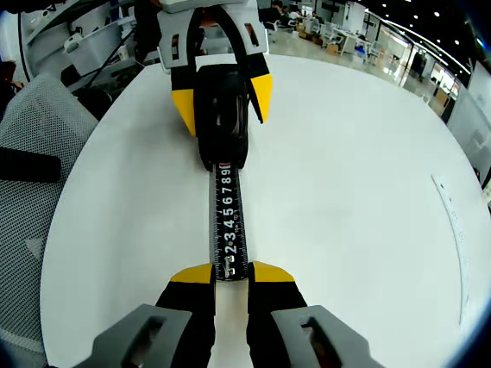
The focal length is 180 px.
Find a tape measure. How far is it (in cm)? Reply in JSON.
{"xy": [229, 232], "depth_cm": 13.0}
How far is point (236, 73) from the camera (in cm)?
14.3
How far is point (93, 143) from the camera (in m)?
0.215
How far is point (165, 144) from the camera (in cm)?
20.4
